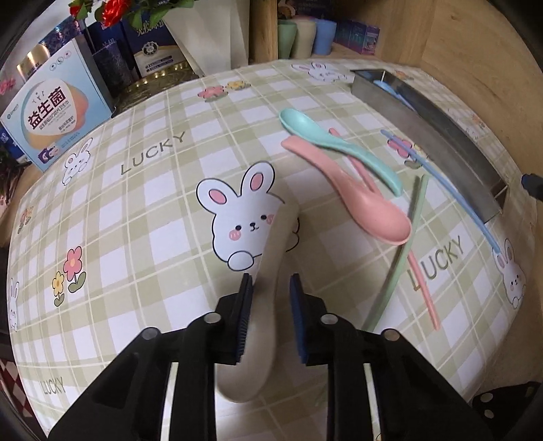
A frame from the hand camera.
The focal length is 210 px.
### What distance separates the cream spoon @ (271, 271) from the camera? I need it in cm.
Approximately 13.4 centimeters

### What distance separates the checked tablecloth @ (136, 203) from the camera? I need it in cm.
Approximately 17.9 centimeters

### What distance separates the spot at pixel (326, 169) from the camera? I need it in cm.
Approximately 16.7 centimeters

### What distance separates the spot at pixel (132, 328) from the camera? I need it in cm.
Approximately 12.7 centimeters

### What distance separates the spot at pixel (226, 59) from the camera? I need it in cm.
Approximately 30.1 centimeters

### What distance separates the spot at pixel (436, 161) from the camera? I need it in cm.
Approximately 19.3 centimeters

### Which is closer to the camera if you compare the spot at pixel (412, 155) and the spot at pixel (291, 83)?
The spot at pixel (412, 155)

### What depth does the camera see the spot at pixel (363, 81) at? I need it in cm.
Approximately 22.1 centimeters

